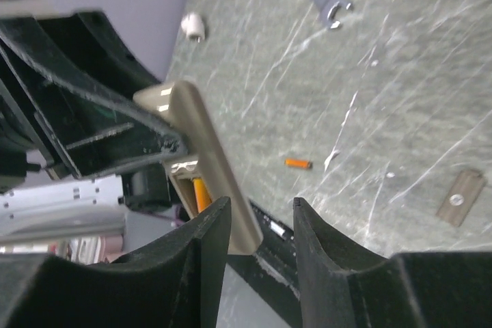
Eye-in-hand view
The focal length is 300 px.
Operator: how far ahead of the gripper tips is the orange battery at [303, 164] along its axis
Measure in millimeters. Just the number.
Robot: 193
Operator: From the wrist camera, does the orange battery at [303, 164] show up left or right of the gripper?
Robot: right
